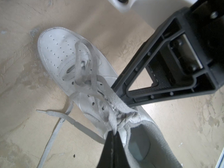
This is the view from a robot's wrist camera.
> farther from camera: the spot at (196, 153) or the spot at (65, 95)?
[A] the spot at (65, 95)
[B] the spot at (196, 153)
[B]
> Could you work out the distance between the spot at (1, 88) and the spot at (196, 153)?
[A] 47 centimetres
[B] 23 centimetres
[A]
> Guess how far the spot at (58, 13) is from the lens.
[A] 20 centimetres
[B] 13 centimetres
[A]
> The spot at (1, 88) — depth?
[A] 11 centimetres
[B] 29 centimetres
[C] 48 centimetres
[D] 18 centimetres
[D]
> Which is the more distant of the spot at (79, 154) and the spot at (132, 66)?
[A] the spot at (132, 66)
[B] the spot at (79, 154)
[B]
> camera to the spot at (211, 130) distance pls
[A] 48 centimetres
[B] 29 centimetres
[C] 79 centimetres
[B]
